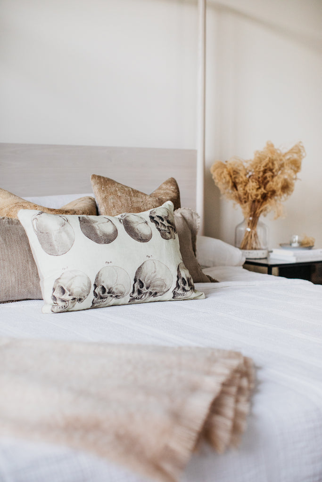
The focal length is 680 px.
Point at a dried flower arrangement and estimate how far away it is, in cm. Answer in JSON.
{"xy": [259, 184], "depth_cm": 343.2}
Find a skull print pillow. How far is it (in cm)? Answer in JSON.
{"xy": [107, 259], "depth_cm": 233.5}
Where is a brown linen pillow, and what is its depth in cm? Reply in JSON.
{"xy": [130, 196], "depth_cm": 281.9}
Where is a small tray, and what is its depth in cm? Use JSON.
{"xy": [294, 247], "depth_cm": 357.4}
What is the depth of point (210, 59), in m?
3.66
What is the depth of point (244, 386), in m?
1.75
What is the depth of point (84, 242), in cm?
233.7
